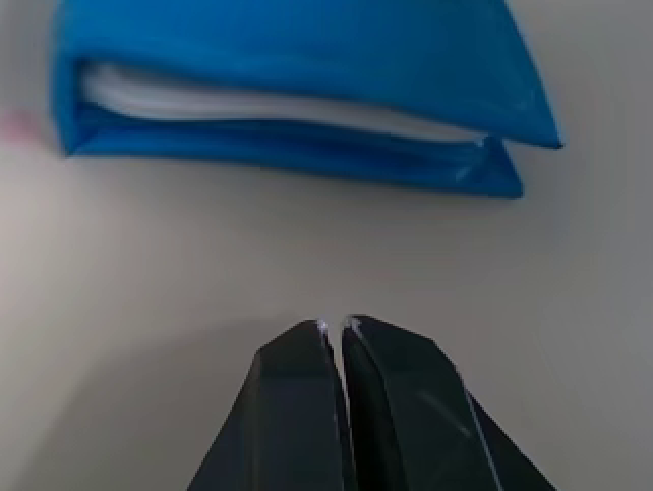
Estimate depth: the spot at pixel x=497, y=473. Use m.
0.069 m.
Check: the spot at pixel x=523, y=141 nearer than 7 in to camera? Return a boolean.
True
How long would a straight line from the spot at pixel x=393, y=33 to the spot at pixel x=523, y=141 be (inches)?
1.1 in.
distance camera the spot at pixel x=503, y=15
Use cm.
14.8 cm.
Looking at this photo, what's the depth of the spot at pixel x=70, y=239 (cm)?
11.2 cm.
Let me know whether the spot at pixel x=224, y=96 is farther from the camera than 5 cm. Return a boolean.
True
